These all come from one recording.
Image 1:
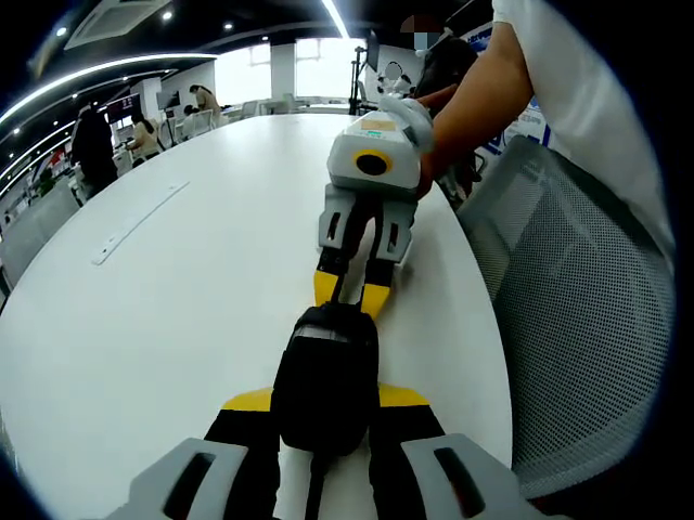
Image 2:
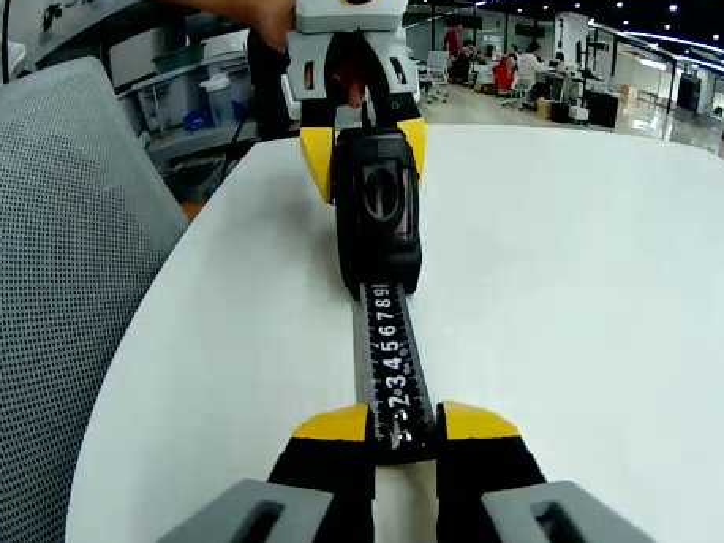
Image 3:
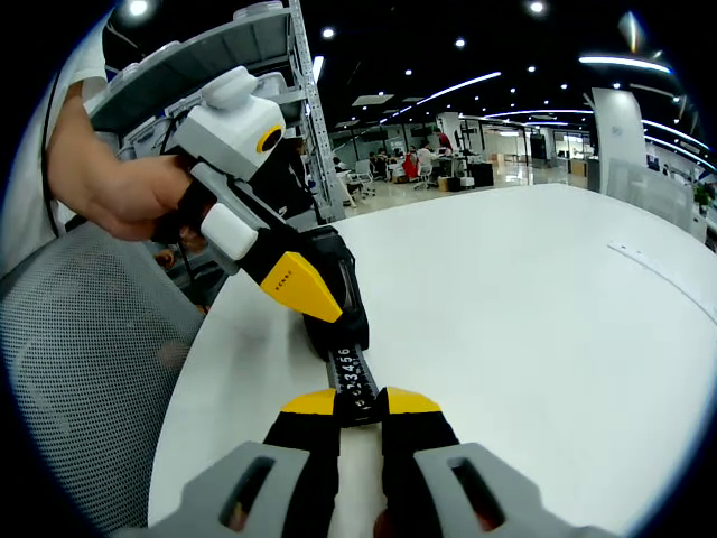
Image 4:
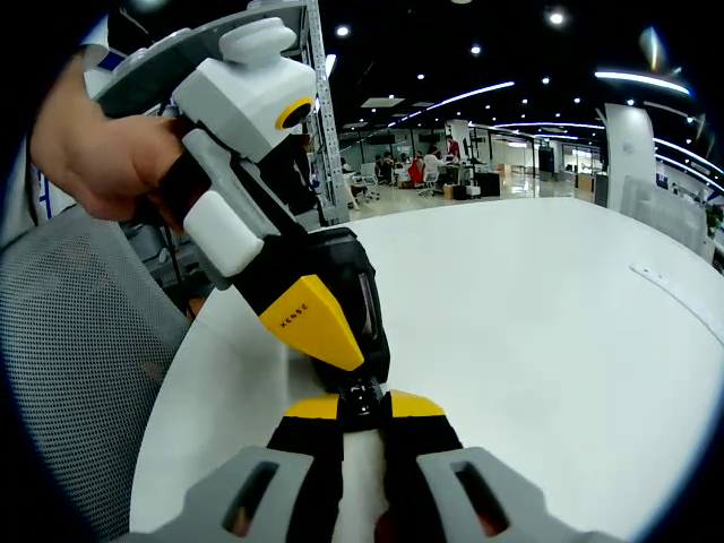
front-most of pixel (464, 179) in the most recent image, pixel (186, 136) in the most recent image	Pixel (186, 136) in the most recent image
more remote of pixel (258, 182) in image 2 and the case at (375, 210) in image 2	Pixel (258, 182) in image 2
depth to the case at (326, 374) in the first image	8.9 cm
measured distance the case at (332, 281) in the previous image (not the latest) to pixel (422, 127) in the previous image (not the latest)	651.6 cm
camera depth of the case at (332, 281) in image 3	16.2 cm
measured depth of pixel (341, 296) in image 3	16.2 cm
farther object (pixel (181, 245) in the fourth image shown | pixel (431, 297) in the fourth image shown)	Pixel (181, 245) in the fourth image shown
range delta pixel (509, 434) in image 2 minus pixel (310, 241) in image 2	-16.6 cm
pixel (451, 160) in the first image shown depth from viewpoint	26.2 cm
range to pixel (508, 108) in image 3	433.4 cm
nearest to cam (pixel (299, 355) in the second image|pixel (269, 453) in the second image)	Pixel (269, 453) in the second image
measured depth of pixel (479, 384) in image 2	13.8 cm
